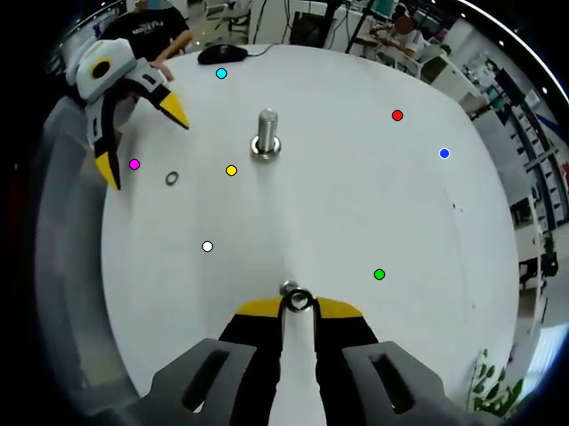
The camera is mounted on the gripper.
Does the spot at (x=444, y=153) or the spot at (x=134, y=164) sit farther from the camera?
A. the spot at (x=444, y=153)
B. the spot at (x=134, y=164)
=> A
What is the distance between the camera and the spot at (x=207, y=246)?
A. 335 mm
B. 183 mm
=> B
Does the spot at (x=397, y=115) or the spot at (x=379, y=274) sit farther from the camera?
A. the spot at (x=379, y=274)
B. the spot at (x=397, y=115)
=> B
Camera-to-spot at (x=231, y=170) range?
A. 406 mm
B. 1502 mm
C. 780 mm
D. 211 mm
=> D
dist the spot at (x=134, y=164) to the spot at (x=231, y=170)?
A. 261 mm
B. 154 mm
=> B
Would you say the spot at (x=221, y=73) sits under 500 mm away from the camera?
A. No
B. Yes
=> B
